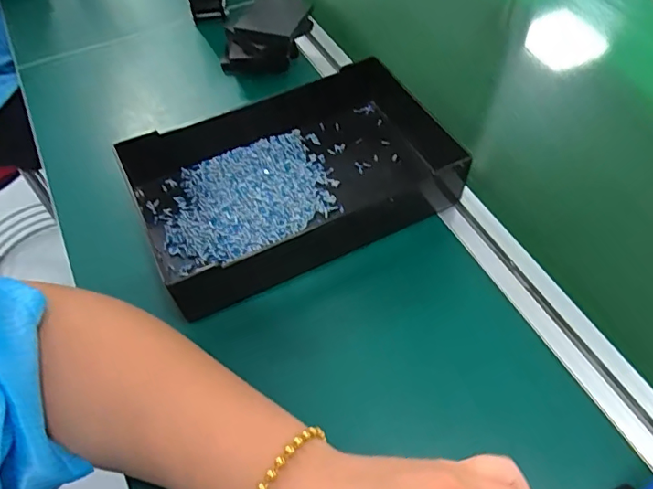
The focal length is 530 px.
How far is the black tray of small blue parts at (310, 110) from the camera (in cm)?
46.3
